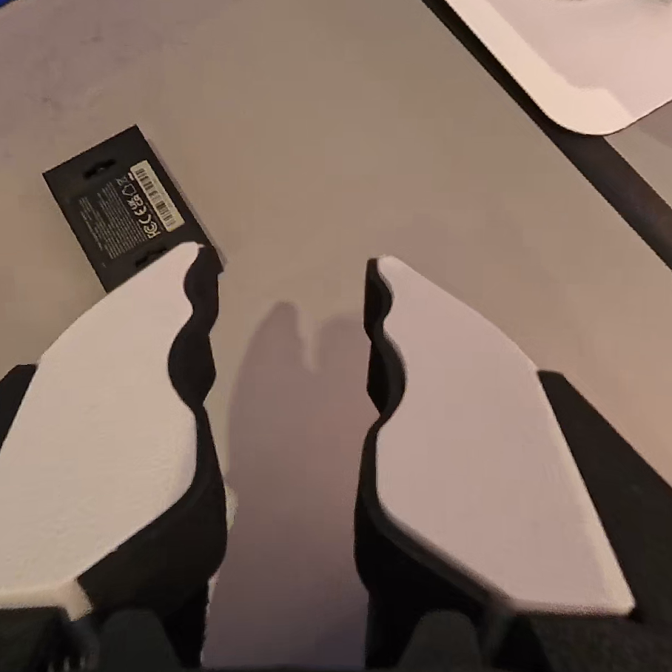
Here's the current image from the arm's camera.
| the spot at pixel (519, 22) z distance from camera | 13.1 inches |
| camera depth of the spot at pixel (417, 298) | 4.3 inches |
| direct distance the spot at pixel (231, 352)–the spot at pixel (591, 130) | 8.7 inches |
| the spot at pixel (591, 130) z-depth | 12.5 inches |
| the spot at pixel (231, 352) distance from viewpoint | 11.1 inches |
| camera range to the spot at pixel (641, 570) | 2.7 inches |
